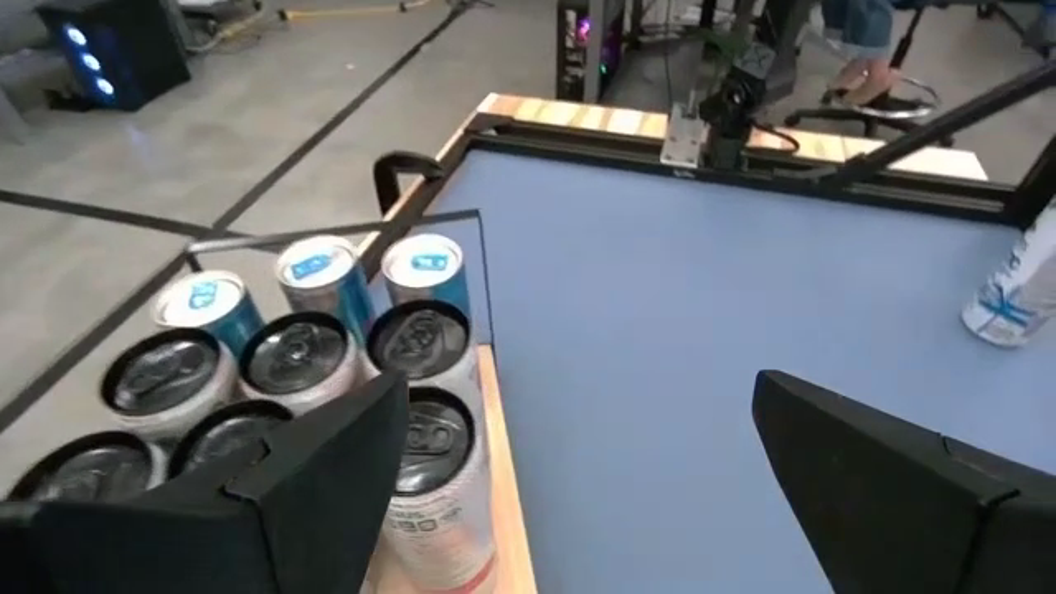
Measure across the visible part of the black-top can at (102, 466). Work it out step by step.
Physical span ≈ 5.1 cm
Endpoints: (33, 466), (164, 466)
Apparent span = 164 - 33 = 131 px
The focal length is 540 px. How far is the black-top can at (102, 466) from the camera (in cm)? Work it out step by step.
Depth = focal length * physical span / apparent span = 540 * 5.1 / 131 = 21.0 cm
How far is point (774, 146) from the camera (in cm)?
76.2
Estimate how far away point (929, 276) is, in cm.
62.8
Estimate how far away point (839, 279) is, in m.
0.628
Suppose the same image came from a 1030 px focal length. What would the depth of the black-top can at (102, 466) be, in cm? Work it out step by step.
Depth = focal length * physical span / apparent span = 1030 * 5.1 / 131 = 40.1 cm
